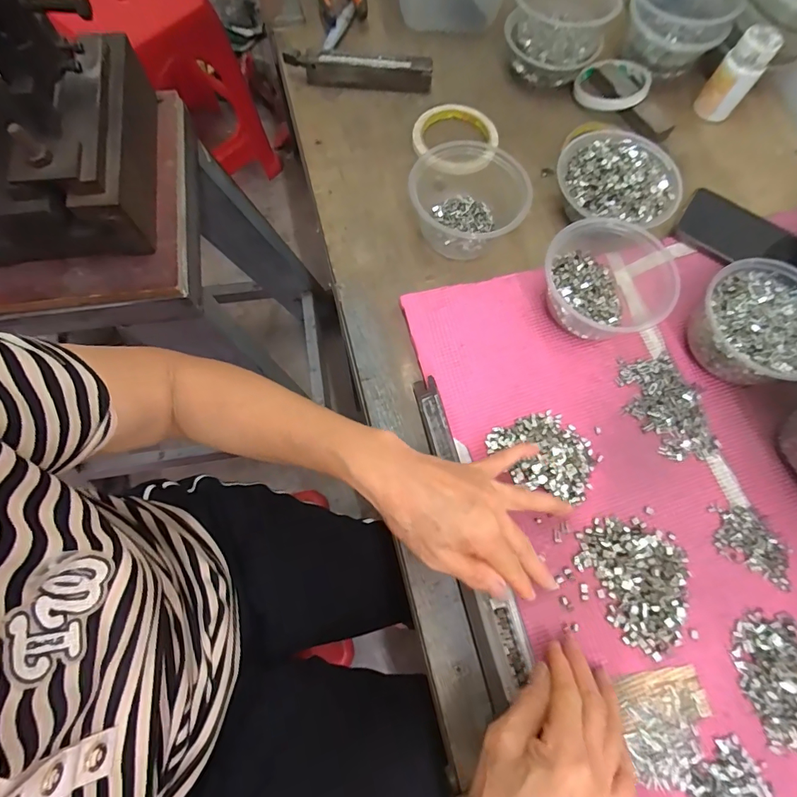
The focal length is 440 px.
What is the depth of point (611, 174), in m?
0.431
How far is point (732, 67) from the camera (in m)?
0.489
